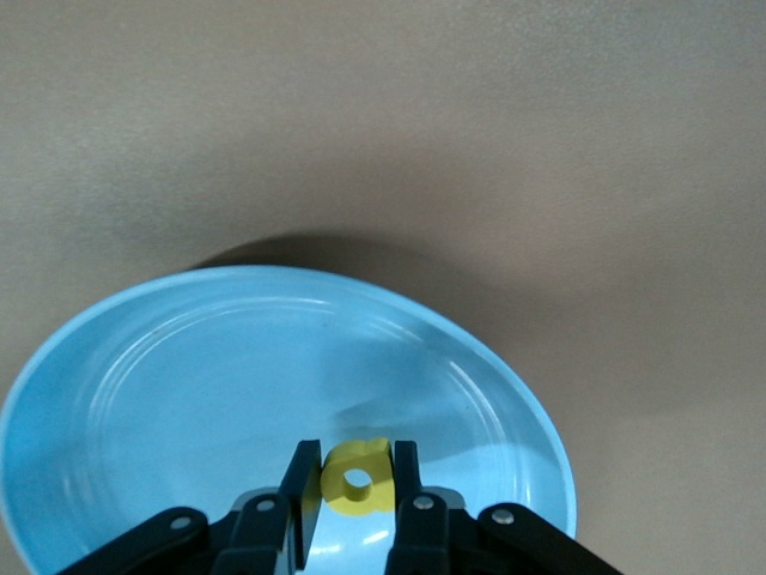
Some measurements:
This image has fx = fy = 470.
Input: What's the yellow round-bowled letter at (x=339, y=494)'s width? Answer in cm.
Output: 2.3 centimetres
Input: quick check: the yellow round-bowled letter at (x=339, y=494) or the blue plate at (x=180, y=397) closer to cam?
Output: The yellow round-bowled letter
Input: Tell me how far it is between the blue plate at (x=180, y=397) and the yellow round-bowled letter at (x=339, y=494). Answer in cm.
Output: 6.7 centimetres
